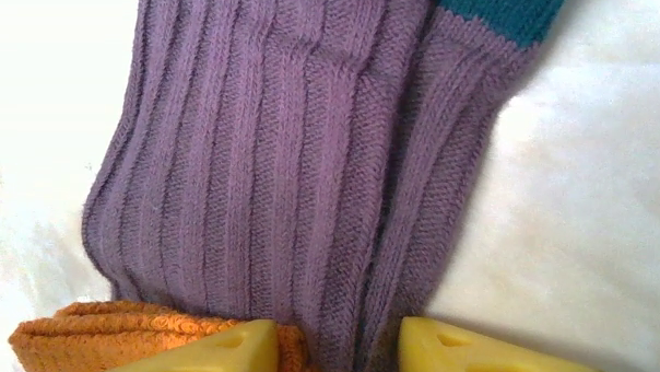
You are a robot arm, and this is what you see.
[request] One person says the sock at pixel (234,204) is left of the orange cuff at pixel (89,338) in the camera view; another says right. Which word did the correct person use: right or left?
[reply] Right.
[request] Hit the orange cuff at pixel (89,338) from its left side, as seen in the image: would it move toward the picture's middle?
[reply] Yes.
